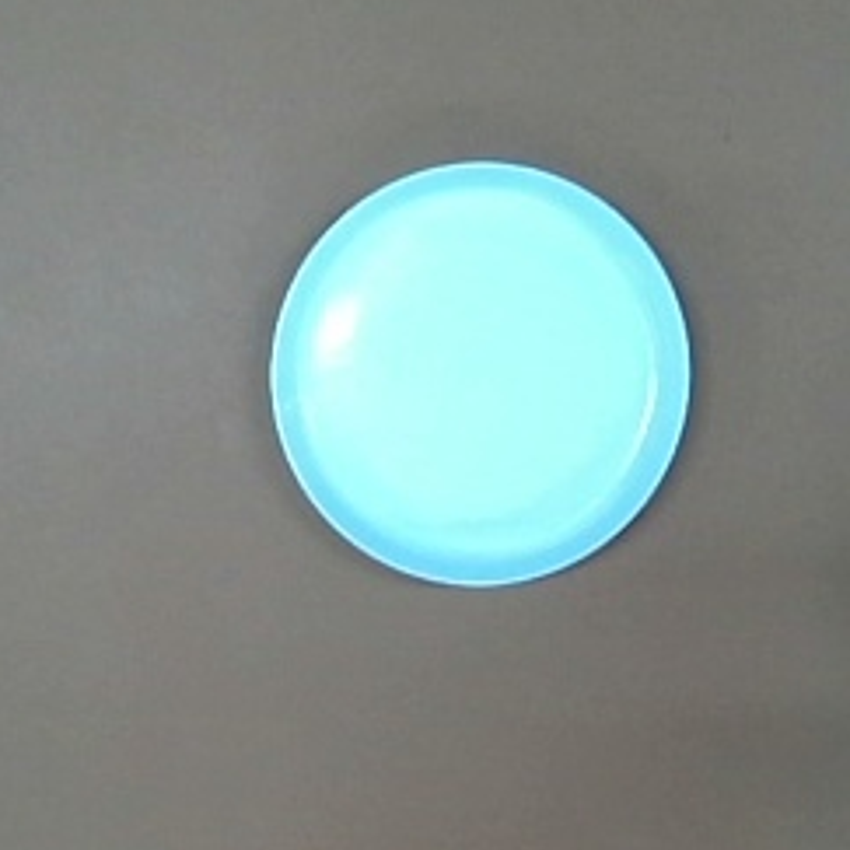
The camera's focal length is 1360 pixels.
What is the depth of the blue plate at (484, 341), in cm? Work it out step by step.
Real size ≈ 18.6 cm
Edge pixels: (480, 162), (480, 585)
Size in the image = 585 − 162 = 423 px
Distance = focal length × real size / size in the image = 1360 × 18.6 / 423 = 59.8 cm
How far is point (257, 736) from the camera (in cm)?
65.2
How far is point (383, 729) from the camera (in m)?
0.648
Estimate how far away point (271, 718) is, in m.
0.650
